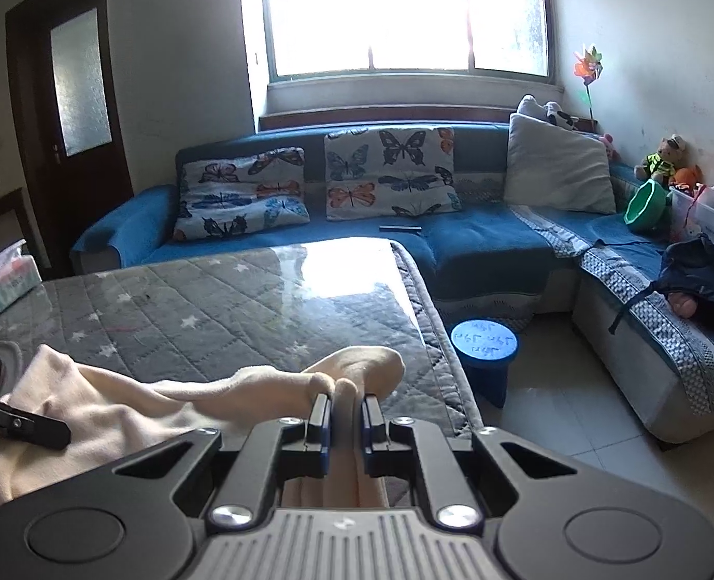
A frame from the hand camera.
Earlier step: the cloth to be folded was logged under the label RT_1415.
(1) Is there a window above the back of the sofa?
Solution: Yes, there is.
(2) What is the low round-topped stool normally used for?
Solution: Sitting on
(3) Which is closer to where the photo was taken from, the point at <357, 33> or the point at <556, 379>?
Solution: point at <556, 379>
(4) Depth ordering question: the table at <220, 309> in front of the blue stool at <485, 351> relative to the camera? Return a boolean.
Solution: true
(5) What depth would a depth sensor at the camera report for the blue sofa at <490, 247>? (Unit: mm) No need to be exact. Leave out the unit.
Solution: 1281
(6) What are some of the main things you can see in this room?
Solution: Sofa, cushions, table, cloth, stool, door, window, toys
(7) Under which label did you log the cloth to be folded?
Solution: RT_1415
